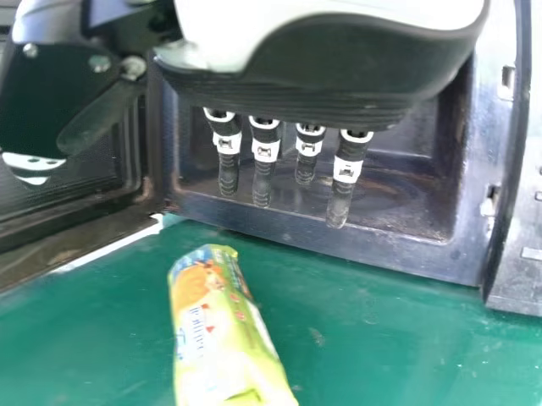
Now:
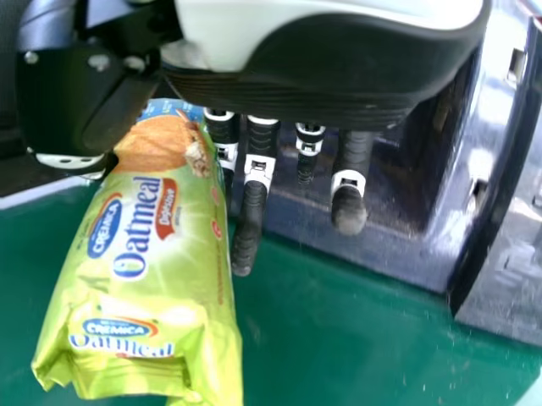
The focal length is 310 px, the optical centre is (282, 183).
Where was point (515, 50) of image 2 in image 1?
[505, 67]
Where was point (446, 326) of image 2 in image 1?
[481, 314]
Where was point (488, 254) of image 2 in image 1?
[504, 246]
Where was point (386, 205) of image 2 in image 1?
[420, 217]
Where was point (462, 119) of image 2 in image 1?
[468, 135]
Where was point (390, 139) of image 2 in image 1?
[421, 153]
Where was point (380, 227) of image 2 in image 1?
[414, 237]
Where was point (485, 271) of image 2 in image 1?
[505, 262]
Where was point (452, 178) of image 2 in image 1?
[468, 184]
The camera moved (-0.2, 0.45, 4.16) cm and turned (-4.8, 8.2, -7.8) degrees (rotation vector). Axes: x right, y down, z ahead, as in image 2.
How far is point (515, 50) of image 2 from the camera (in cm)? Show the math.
Match in image 1: (505, 67)
Lens distortion: too large to triangulate
Depth ≈ 14.0 cm
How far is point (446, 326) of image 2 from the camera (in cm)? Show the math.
Match in image 1: (481, 314)
Lens distortion: too large to triangulate
Depth ≈ 16.4 cm
